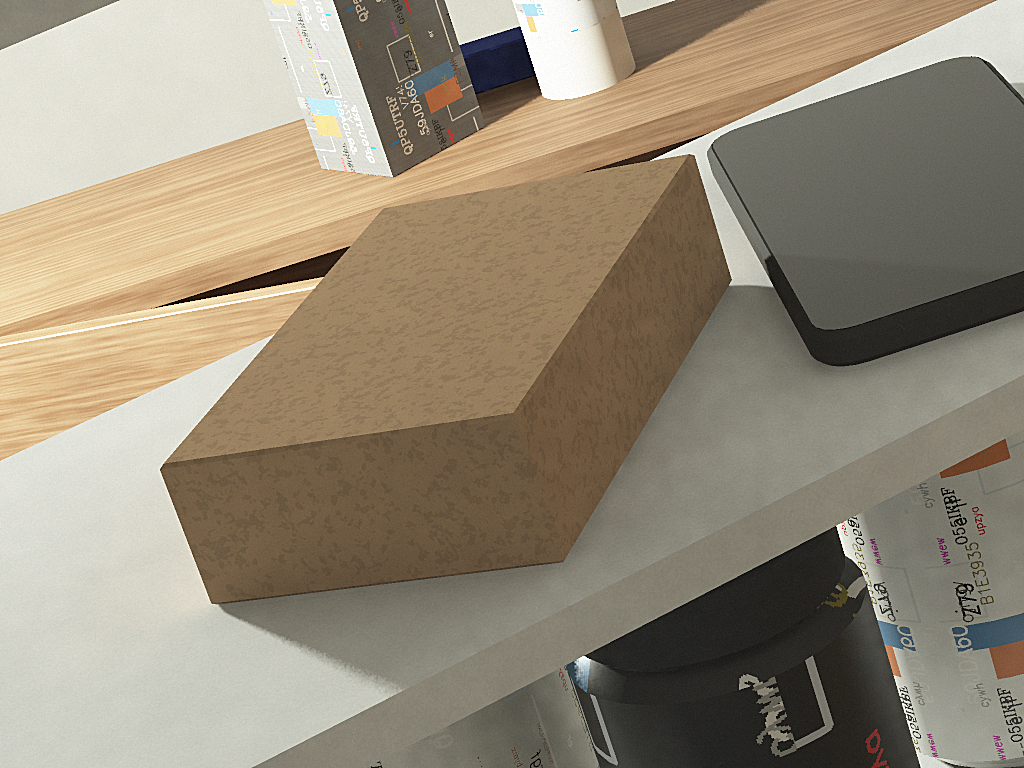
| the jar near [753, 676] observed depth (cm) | 62.7 |
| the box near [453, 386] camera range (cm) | 59.9 |
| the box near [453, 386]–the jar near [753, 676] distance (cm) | 8.8 |
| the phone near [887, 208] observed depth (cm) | 68.4 |
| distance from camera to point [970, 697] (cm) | 74.5 |
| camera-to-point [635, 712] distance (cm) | 63.5 |
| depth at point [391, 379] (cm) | 61.2 |
